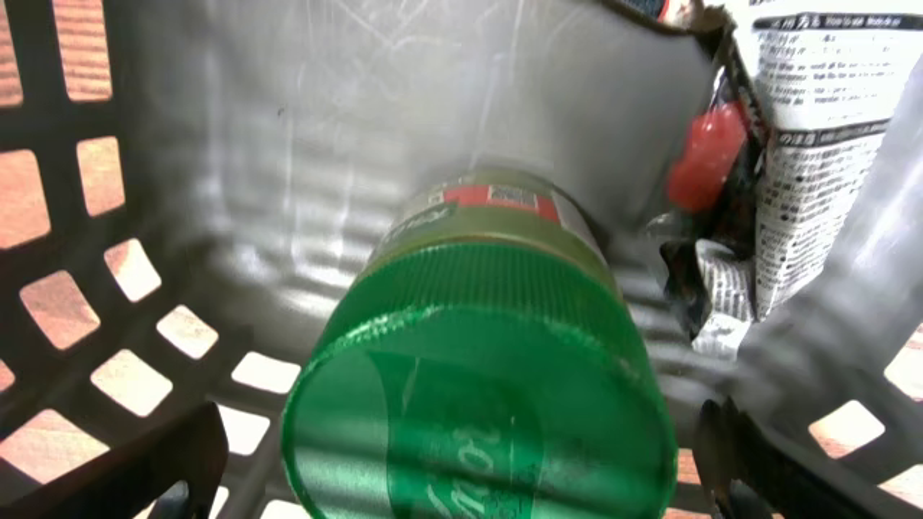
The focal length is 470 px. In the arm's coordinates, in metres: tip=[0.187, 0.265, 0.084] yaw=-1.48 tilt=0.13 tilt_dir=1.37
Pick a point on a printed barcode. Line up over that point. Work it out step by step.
Printed barcode: pixel (505, 193)
Spot straight below the gripper: (457, 426)
Gap right in the picture ≈ 0.007 m
Gap up in the picture ≈ 0.040 m
Picture right, in the arm's axes = (cos(yaw), sin(yaw)) = (cos(-1.48), sin(-1.48)) = (0.091, -0.996)
Picture up, in the arm's axes = (-sin(yaw), cos(yaw)) = (0.996, 0.091)
Move = gap right · picture right + gap up · picture up = 0.007 · (0.091, -0.996) + 0.040 · (0.996, 0.091) = (0.040, -0.003) m
New position = tip + move = (0.187, 0.265) + (0.040, -0.003) = (0.227, 0.262) m
Distance to move = √(0.040² + (-0.003)²) = 0.040 m
Lined up to begin with (within 0.02 m)? 0.040 ≥ 0.02, so no
